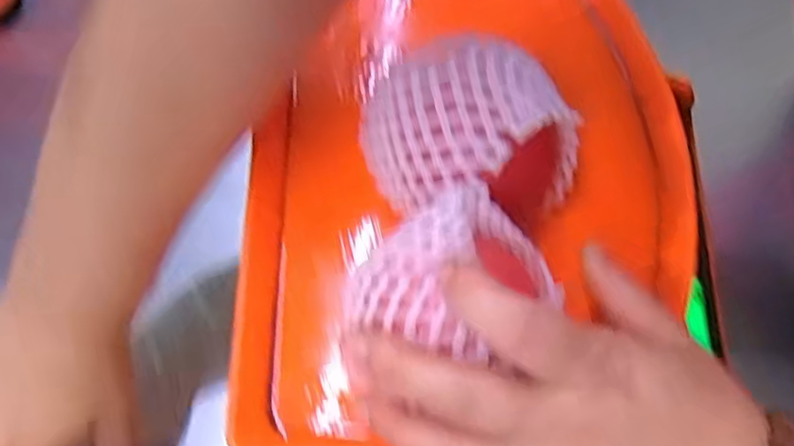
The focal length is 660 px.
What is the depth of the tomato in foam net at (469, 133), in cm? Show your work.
Edge pixels: (360, 134), (579, 133)
Actual size ≈ 10.1 cm
Apparent size = sqrt((579 - 360)^2 + (134 - 133)^2) = 219 px
Depth = focal length * actual size / apparent size = 660 * 10.1 / 219 = 30.4 cm
